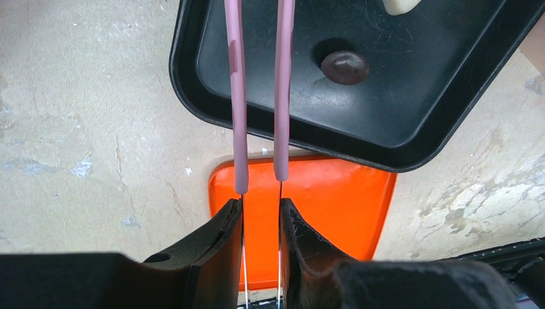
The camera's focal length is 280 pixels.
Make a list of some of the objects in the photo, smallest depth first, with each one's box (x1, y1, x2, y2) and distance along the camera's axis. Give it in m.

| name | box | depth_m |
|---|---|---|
| dark brown oval object | [321, 51, 370, 86] | 0.202 |
| black tray | [170, 0, 545, 172] | 0.232 |
| orange tray | [209, 156, 397, 290] | 0.299 |

